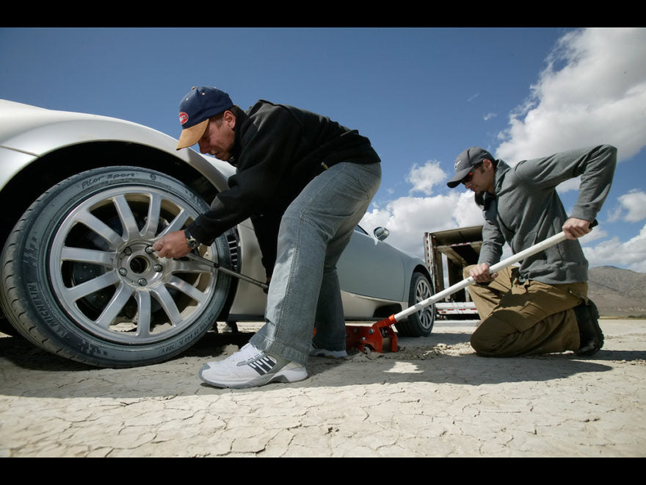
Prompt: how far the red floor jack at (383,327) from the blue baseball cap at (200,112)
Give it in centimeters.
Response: 125.0 centimeters

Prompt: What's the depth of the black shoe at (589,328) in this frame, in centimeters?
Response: 194.5 centimeters

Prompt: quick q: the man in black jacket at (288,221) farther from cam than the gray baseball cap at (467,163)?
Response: no

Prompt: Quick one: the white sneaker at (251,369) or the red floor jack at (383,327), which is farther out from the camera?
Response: the red floor jack

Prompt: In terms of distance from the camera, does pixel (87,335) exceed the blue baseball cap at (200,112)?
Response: no

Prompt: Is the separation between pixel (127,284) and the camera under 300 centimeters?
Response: yes

